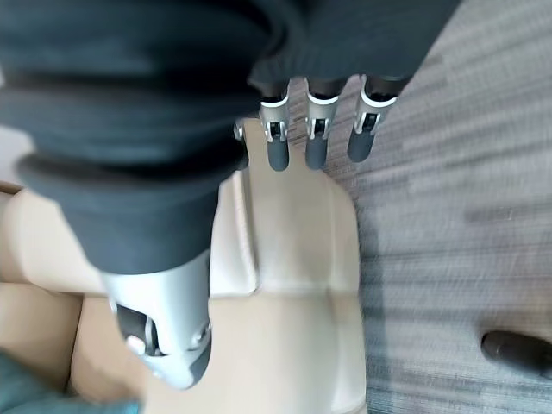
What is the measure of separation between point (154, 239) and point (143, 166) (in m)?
0.015

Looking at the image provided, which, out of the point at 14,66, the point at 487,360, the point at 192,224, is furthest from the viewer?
the point at 487,360

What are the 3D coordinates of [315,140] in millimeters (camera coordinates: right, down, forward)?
(32, -49, 168)

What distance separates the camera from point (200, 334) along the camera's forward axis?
0.246 feet

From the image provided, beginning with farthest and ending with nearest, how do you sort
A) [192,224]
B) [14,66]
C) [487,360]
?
[487,360] → [192,224] → [14,66]

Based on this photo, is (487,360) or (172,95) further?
(487,360)

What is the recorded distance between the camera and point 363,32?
2.41 inches

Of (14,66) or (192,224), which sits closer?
(14,66)

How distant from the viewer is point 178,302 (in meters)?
0.065

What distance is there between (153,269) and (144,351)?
0.024 meters

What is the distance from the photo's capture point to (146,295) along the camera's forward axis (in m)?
0.061

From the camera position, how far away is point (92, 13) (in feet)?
0.112

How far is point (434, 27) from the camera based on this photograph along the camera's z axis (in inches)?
2.41

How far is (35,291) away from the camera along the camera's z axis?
821 mm

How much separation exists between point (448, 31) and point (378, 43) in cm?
78.6

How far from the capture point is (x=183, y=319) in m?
0.068

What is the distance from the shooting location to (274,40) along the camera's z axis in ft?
0.186

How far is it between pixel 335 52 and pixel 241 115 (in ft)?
0.100

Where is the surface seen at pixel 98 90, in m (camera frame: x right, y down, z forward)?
(-0.024, -0.019, 0.039)

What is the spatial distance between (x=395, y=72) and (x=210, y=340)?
0.096 meters

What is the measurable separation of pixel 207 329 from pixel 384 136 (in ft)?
2.337

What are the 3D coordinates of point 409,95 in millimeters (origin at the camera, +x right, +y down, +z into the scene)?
(349, -298, 652)

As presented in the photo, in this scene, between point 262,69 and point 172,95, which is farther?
point 262,69
